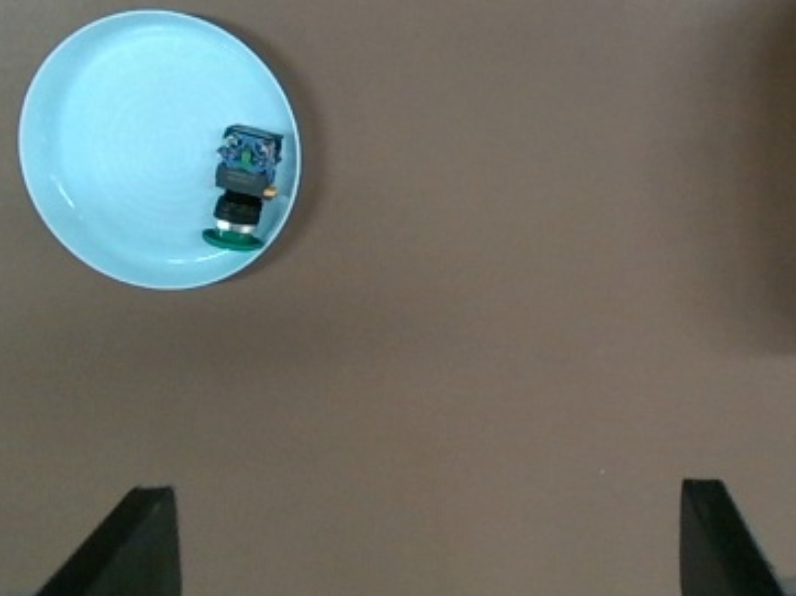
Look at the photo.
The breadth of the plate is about 18.4 cm.
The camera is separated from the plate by 56.8 cm.
